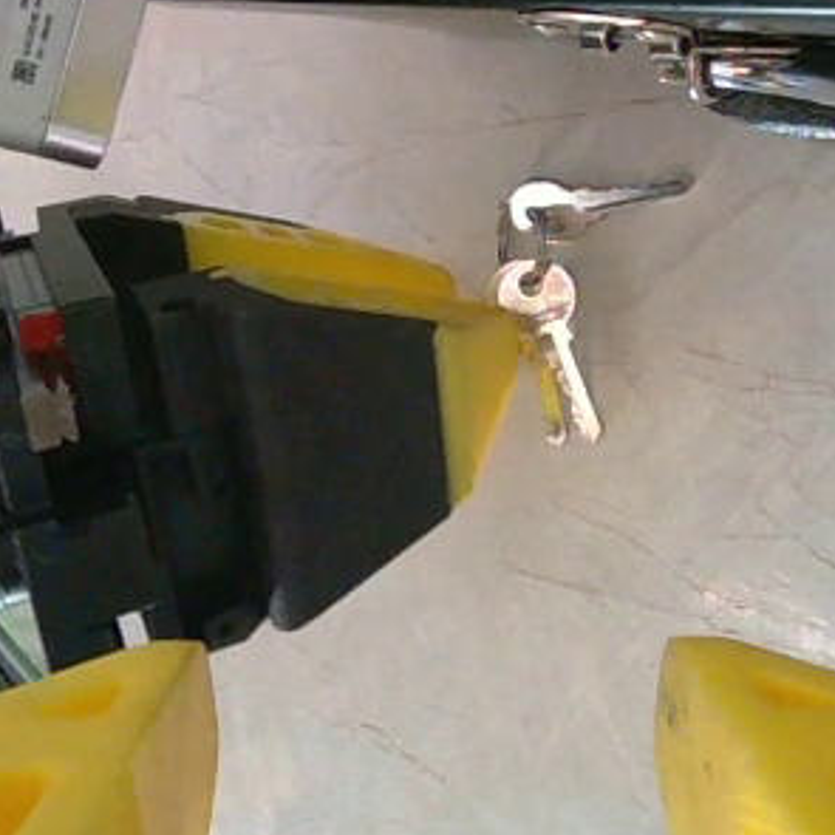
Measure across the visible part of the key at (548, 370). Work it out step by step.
True size ~ 3.9 cm
Edge pixels: (529, 261), (562, 442)
Apparent size = sqrt((562 - 529)**2 + (442 - 261)**2) = 184 px
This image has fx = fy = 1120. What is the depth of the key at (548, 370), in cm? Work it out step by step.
Distance = focal length * true size / apparent size = 1120 * 3.9 / 184 = 23.7 cm
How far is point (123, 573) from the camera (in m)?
0.163
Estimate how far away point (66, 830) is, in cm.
6.2
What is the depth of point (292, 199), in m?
0.311
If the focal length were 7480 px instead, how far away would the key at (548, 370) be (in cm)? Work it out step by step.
Distance = focal length * true size / apparent size = 7480 * 3.9 / 184 = 158.5 cm
